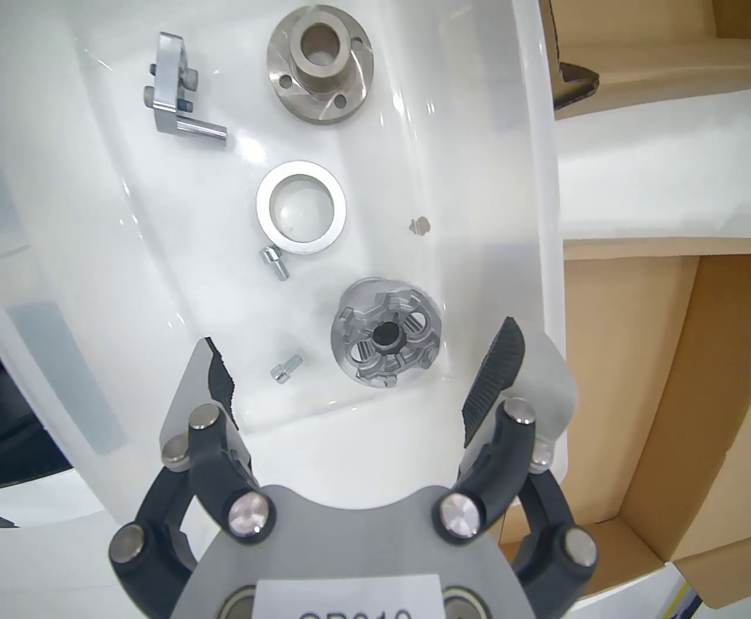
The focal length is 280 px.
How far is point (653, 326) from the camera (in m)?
0.233
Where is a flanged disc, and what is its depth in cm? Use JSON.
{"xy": [321, 69], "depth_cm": 14.1}
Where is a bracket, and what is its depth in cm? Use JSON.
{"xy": [175, 100], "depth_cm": 13.6}
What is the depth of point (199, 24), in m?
0.143
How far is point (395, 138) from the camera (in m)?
0.171
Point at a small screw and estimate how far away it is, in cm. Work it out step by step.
Pixel: (287, 369)
Edges: (274, 379), (300, 356)
Apparent span = √((300 − 274)² + (379 − 356)²) = 35 px
Physical span ≈ 2.6 cm
Distance from the camera = focal length × physical span ÷ apparent span = 280 × 2.6 ÷ 35 = 20.8 cm
